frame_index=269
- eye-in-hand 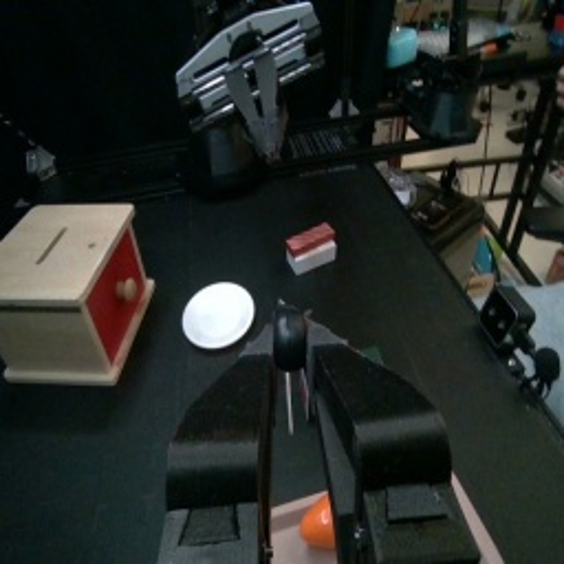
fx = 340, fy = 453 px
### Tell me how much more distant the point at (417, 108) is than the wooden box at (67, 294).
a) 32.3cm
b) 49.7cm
b) 49.7cm

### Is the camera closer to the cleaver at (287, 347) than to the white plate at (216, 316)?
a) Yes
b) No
a) Yes

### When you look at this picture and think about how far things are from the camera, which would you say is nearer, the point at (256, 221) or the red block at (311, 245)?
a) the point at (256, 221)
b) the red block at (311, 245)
b) the red block at (311, 245)

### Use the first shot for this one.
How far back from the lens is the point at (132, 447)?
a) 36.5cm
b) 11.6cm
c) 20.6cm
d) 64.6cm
a) 36.5cm

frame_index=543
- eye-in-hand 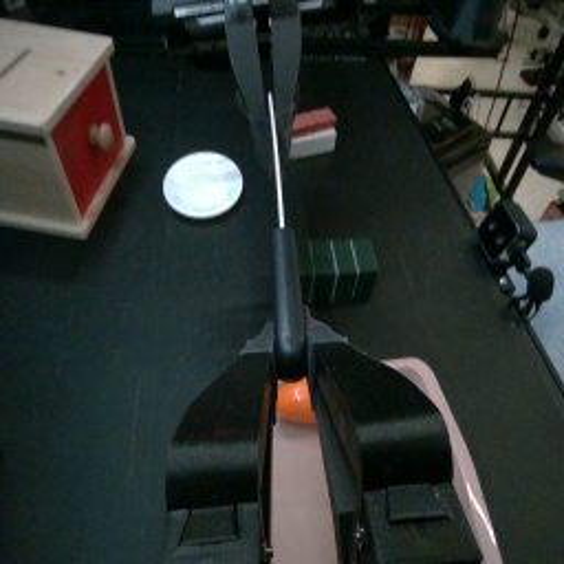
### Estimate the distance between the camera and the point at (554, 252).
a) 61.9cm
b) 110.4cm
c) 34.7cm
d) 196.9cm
a) 61.9cm

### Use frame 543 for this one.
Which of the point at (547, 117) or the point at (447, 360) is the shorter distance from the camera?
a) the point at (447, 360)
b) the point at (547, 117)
a) the point at (447, 360)

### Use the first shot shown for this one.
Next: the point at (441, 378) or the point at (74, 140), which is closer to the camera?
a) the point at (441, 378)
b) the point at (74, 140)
a) the point at (441, 378)

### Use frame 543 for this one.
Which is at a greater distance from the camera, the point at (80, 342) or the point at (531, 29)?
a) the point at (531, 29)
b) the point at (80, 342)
a) the point at (531, 29)

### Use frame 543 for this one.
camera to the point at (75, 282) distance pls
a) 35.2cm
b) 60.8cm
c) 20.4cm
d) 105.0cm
a) 35.2cm

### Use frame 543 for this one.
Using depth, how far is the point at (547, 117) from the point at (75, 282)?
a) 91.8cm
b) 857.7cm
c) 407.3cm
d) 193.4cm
d) 193.4cm

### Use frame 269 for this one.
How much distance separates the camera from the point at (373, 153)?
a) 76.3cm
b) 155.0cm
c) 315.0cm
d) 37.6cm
a) 76.3cm

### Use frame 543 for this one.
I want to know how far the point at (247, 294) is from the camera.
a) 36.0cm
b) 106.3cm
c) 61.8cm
a) 36.0cm

